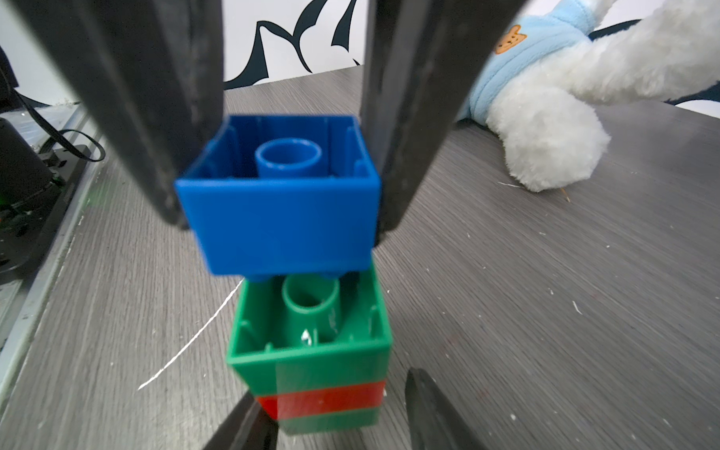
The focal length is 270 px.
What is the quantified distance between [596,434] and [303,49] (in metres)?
0.649

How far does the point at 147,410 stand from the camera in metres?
0.127

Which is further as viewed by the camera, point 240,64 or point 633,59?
point 240,64

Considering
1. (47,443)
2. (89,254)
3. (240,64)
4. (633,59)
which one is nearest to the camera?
(47,443)

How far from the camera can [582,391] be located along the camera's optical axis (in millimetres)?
135

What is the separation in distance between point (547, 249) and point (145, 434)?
0.864 ft

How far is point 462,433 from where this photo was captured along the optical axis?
0.209ft

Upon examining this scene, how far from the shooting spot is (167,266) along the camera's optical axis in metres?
0.191

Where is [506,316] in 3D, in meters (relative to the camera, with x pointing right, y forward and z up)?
(0.087, 0.162, -0.051)

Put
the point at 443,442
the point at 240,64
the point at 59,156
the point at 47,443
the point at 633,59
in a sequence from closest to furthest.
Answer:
1. the point at 443,442
2. the point at 47,443
3. the point at 633,59
4. the point at 59,156
5. the point at 240,64

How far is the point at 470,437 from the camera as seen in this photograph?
63 mm

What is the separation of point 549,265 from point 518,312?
0.049 metres

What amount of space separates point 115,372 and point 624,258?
32.9 centimetres

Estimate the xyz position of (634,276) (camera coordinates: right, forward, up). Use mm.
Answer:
(181, 183, -32)

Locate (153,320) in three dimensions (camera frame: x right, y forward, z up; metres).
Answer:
(-0.130, 0.161, -0.056)

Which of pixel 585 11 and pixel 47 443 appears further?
pixel 585 11

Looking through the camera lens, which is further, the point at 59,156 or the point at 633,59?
the point at 59,156

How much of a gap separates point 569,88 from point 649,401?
25.7 cm

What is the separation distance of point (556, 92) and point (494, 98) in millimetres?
59

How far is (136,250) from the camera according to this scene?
0.202 metres

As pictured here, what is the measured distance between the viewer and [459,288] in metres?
0.176

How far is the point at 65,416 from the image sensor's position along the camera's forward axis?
12.4cm

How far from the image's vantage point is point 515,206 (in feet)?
0.772
